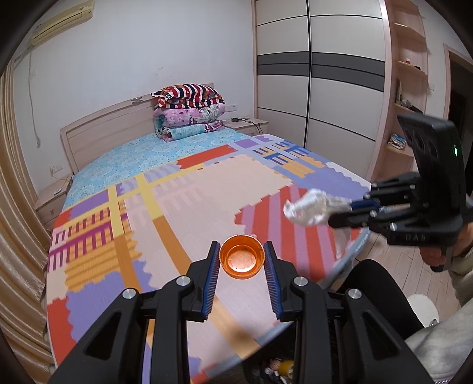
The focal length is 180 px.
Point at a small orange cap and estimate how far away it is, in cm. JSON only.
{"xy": [242, 260], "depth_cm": 11.6}
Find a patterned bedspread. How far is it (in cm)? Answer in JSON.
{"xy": [207, 192], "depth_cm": 38.1}
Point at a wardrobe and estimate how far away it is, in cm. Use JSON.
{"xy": [319, 89], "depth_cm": 149.5}
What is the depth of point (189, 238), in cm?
28.4
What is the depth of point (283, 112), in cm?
200.4
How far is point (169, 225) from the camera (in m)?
0.306
